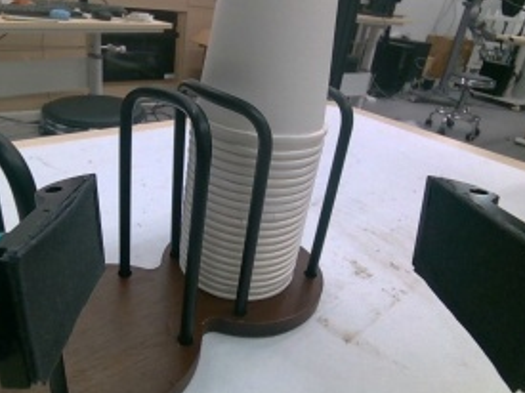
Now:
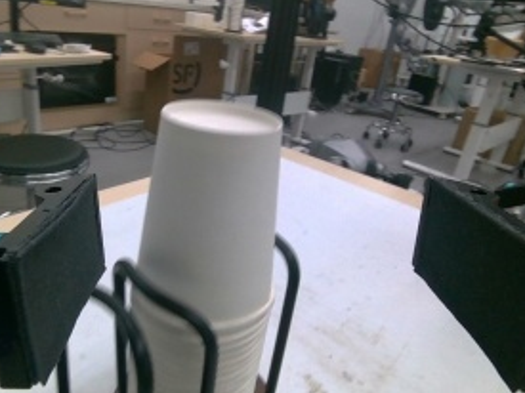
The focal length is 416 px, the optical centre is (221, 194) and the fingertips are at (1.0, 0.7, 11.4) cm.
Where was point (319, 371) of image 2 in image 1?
[366, 259]
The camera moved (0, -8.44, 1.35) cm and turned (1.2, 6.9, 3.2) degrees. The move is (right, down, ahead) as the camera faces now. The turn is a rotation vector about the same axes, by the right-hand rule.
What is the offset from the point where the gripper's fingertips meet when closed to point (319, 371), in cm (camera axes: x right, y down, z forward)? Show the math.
In image 1: (366, 259)
Lens distortion: small
Corrected for the turn = (366, 259) rotated by (-1.2, -6.9, -3.2) degrees = (316, 259)
Shift in y = 259 − 371 = -112 px
Pixels from centre = 259 − 194 = 65 px
Depth = (focal length × move down − pixels from centre × move ahead) ÷ shift = (416 × (-8.44) − 65 × 1.35) ÷ (-112) = (-3511.04 − 87.75) ÷ (-112) = -3598.79 ÷ (-112) = 32.1 cm
Right of the camera = (x − centre x) × depth ÷ focal length = (319 − 221) × 32.1 ÷ 416 = 7.6 cm
Down from the camera = (y − centre y) × depth ÷ focal length = (371 − 194) × 32.1 ÷ 416 = 13.7 cm
From the fingertips = (right, down, depth) − fingertips = (7.6, 13.7, 32.1) − (1.0, 0.7, 11.4) = (6.6, 13.0, 20.7) cm
Would the fingertips close on that exact spot? no
